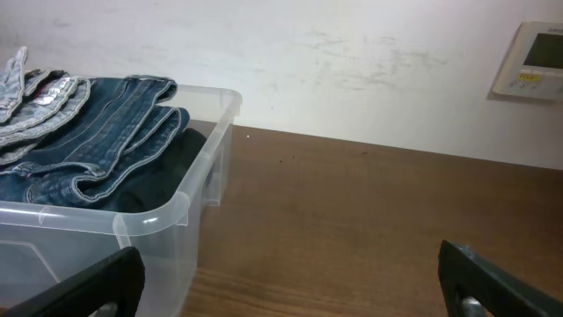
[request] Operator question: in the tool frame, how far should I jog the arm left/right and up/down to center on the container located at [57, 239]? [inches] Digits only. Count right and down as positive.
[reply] -5.6, 2.1
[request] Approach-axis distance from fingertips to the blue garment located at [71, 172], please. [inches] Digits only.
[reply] 4.8
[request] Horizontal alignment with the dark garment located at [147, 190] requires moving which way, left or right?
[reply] left
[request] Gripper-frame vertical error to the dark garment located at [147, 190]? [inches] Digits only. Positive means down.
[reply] 2.3
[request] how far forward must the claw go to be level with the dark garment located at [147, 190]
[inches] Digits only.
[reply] 5.6
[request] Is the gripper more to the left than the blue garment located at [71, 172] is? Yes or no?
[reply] no
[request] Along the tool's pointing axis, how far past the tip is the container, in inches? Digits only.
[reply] 2.8
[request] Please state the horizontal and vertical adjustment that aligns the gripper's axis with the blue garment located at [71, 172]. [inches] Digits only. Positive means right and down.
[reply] -6.3, 1.2
